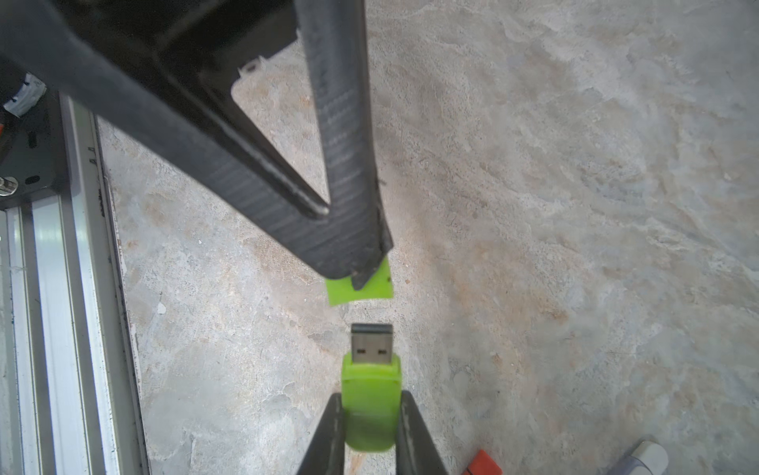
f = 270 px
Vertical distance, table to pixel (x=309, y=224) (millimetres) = 159
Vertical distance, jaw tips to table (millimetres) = 112
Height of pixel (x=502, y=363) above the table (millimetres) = 0
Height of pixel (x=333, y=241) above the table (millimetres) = 156
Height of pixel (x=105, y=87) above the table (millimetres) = 177
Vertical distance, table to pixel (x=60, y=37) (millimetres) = 182
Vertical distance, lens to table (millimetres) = 217
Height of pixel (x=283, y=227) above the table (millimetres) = 158
